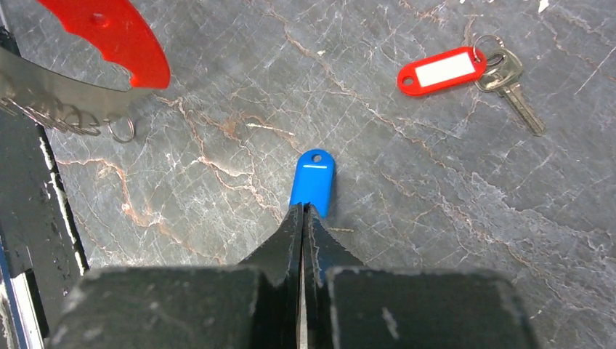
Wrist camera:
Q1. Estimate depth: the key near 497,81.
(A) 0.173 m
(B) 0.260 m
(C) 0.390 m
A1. A

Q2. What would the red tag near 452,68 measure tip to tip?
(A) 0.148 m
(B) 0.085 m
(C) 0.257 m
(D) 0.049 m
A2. D

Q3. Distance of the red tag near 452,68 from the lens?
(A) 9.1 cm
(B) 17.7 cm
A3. B

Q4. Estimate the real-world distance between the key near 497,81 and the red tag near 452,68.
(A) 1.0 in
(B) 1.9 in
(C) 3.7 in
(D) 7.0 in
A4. A

